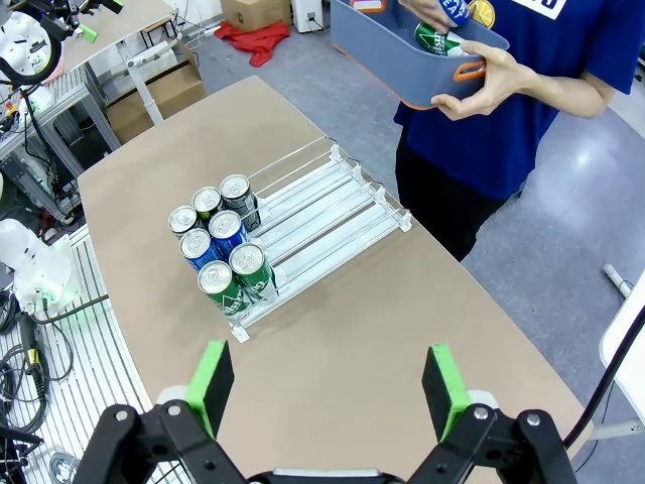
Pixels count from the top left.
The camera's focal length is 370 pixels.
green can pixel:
438,41
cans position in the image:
217,247
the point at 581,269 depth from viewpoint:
155.7 cm
